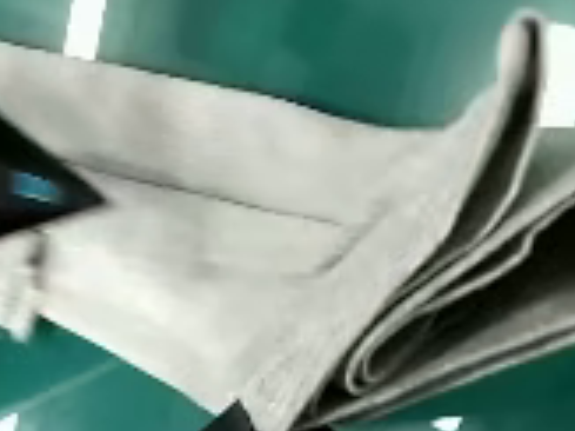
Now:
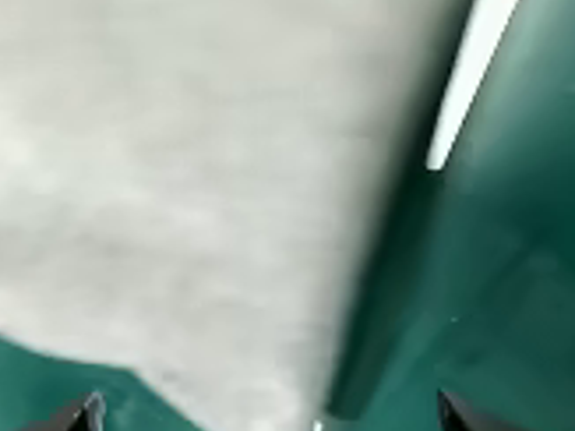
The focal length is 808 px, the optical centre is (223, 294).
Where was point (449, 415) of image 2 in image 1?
on the gripper
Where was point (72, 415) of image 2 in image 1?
on the gripper
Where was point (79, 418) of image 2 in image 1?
on the gripper
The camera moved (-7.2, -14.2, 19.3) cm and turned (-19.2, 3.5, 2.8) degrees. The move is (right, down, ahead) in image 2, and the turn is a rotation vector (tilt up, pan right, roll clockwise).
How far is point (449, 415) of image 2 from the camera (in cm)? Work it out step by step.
Same point in image 1: it moves with the camera, so can't triangulate
Estimated depth ~ 15.7 cm
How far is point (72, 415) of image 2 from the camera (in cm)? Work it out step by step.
Same point in image 1: it moves with the camera, so can't triangulate
Estimated depth ~ 15.5 cm
